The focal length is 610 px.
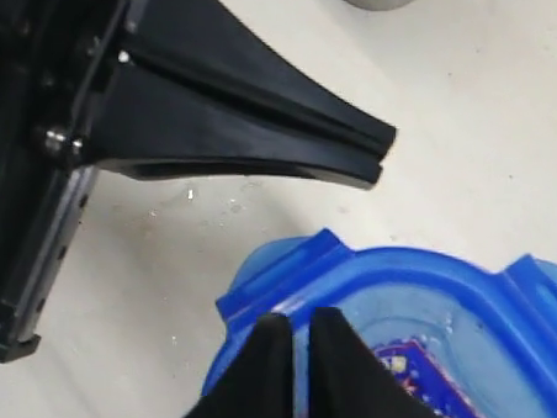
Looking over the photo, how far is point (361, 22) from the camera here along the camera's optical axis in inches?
14.11

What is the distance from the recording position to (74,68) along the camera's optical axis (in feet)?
0.537

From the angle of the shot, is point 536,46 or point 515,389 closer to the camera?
point 515,389

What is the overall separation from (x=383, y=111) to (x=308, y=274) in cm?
21.8

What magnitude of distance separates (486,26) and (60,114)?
0.272 metres

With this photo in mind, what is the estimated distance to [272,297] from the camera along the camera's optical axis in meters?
0.146

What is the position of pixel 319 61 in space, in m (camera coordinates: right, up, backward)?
(0.024, 0.086, -0.354)

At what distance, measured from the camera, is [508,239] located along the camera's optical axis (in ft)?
1.049

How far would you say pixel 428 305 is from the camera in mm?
138

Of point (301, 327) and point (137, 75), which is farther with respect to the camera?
point (137, 75)

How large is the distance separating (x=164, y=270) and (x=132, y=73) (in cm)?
17.9

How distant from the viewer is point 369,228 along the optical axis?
0.326 metres

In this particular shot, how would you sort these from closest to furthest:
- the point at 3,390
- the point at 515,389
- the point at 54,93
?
the point at 515,389, the point at 54,93, the point at 3,390

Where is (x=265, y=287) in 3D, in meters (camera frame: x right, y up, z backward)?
(-0.003, -0.019, -0.148)

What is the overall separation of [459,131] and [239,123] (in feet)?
0.666

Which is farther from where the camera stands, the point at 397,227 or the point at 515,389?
the point at 397,227

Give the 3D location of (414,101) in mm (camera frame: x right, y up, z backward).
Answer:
(77, 60, -343)

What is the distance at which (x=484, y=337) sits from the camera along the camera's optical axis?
5.31 inches

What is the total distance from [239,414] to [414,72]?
302 mm

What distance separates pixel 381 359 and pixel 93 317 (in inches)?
8.88

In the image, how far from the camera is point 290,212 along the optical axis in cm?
33.1

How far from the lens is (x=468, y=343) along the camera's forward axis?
135 millimetres

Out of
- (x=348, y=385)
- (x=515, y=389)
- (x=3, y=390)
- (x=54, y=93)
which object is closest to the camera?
(x=348, y=385)
